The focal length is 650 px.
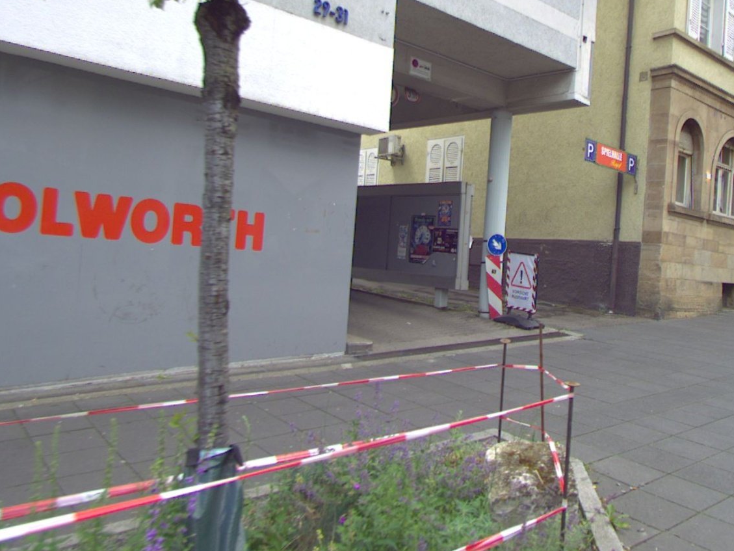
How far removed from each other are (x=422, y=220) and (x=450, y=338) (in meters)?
3.51

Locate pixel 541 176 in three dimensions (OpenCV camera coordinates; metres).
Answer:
(3.86, -2.10, 13.90)

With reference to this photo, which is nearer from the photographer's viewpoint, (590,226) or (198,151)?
(198,151)

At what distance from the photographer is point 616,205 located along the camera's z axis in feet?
40.7

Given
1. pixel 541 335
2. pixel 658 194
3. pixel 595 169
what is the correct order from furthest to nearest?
1. pixel 595 169
2. pixel 658 194
3. pixel 541 335

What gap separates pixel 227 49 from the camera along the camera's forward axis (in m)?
2.35

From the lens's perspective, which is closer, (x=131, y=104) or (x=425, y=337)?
(x=131, y=104)

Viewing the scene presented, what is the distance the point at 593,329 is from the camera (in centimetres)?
980

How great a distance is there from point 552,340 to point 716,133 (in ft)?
23.0

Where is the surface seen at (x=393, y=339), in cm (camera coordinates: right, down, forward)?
(36, 79, 831)

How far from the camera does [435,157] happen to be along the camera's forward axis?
16.7 m

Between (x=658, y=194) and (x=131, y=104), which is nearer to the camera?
(x=131, y=104)

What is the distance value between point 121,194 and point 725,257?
39.7 feet

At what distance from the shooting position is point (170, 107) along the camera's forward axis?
20.2ft

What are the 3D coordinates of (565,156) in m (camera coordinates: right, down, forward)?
(4.26, -2.44, 13.39)

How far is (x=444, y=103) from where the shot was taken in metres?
11.3

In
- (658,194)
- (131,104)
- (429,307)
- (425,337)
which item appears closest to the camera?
(131,104)

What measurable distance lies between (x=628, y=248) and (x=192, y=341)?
29.2 ft

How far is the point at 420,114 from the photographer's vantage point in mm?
11699

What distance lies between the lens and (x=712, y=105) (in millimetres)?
12490

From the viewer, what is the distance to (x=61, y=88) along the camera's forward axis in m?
5.61

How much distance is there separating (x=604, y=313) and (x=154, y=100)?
8.77m

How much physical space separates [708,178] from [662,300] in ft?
9.50
